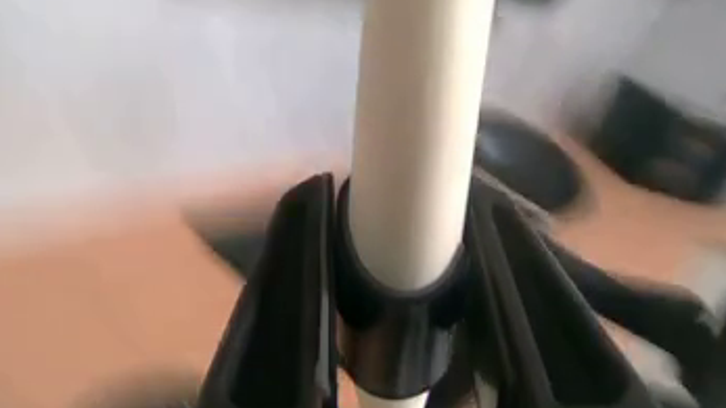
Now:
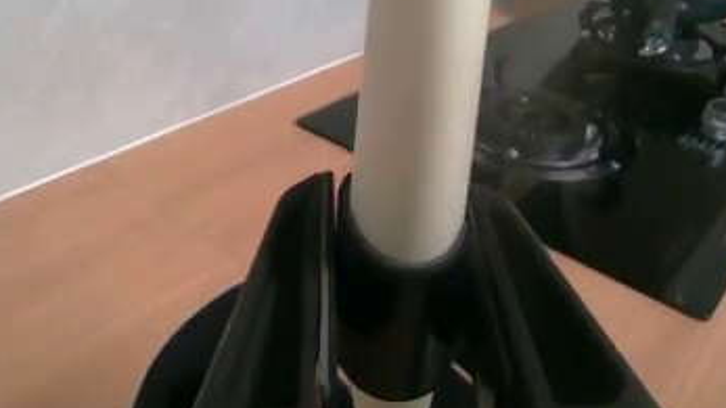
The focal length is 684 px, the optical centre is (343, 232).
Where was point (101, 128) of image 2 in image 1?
[33, 209]
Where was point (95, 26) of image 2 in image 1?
[54, 135]
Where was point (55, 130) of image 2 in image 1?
out of view
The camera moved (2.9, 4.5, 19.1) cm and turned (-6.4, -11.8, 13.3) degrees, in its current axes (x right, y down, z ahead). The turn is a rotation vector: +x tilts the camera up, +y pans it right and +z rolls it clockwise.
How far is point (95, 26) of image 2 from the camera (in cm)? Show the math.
In image 1: (54, 135)
Lens distortion: small
Without the rotation = (54, 135) rotated by (6.4, 11.8, -13.3) degrees = (182, 116)
Disparity in y = 116 - 26 = 90 px
Pixels from centre = 116 - 232 = -116 px
Depth = (focal length · move down - pixels from centre · move ahead) / disparity = (684 · 4.5 - (-116) · 19.1) / 90 = (3078 - (-2215.6)) / 90 = 5293.6 / 90 = 58.8 cm
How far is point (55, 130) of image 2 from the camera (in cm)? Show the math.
In image 1: out of view, so can't triangulate
Depth ≈ 59.6 cm
